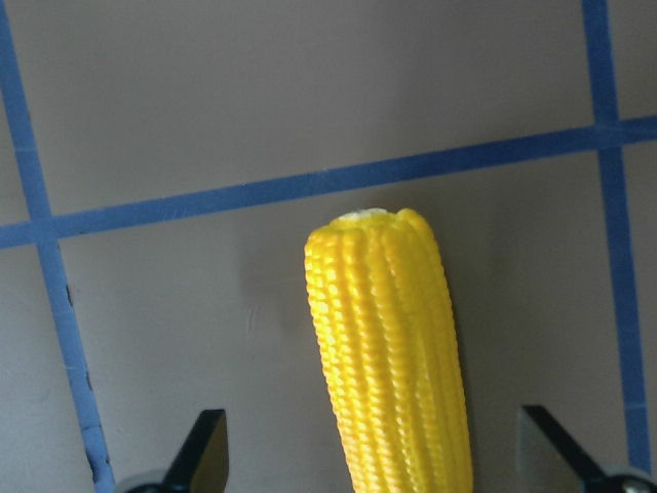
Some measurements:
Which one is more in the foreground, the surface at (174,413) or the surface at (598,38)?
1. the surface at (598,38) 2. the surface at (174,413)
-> 1.
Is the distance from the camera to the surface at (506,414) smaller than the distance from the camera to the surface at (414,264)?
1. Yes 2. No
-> 2.
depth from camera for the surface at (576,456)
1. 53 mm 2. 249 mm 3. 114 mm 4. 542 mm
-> 3.
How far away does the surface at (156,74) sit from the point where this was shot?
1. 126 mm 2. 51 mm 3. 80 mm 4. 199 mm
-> 4.
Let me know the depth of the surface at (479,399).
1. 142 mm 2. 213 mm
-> 2.
